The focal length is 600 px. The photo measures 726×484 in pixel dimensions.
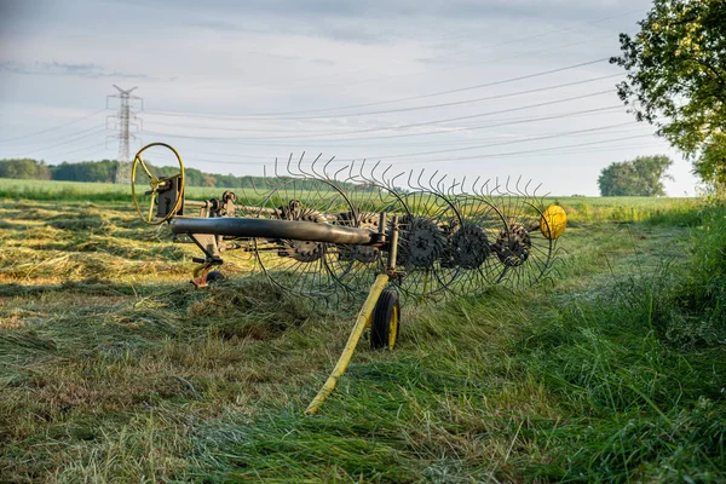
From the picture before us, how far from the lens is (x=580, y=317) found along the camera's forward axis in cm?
461

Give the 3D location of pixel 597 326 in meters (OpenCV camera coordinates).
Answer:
(1.66, 0.59, 4.23)

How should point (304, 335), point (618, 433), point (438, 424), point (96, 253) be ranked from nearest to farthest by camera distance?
point (618, 433)
point (438, 424)
point (304, 335)
point (96, 253)

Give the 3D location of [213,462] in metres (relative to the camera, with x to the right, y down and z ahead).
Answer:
(-0.64, 0.95, 2.57)

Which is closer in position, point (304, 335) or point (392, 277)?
point (392, 277)

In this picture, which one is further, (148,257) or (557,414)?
(148,257)

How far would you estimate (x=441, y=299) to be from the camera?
22.1 feet

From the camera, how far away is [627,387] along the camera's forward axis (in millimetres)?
3047

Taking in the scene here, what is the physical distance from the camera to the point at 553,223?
762 centimetres

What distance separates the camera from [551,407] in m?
3.01

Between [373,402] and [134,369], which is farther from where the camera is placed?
[134,369]

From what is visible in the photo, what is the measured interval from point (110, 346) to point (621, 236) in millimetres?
14763

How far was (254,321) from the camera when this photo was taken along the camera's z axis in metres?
5.46

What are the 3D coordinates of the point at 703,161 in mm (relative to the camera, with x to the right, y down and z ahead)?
(16232, -3834, 28531)

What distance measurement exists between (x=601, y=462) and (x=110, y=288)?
6.82 meters

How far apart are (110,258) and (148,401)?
656 centimetres

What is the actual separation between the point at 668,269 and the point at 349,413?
12.3 ft

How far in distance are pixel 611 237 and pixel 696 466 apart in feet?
46.1

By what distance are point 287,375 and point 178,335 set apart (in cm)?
151

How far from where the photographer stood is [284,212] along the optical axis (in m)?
5.53

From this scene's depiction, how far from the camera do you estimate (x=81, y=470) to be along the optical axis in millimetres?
2498

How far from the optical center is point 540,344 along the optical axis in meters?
4.20

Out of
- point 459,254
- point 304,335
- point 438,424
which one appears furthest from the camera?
point 459,254
